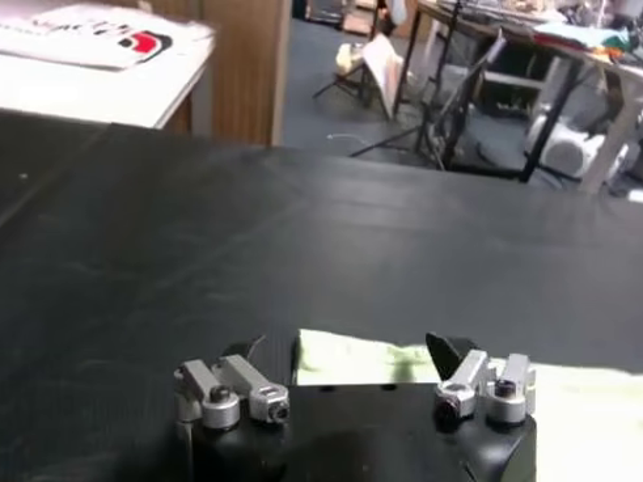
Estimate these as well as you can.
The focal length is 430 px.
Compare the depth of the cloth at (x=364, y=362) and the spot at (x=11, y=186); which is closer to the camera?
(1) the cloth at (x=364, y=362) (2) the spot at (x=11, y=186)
(1) the cloth at (x=364, y=362)

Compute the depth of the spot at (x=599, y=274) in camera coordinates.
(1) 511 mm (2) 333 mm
(2) 333 mm

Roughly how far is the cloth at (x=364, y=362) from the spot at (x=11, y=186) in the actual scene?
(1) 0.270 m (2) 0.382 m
(1) 0.270 m

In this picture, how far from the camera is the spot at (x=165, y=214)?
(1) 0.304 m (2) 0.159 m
(1) 0.304 m

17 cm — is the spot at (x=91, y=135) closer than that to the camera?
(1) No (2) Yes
(1) No

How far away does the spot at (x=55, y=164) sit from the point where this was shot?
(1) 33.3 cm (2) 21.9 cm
(1) 33.3 cm

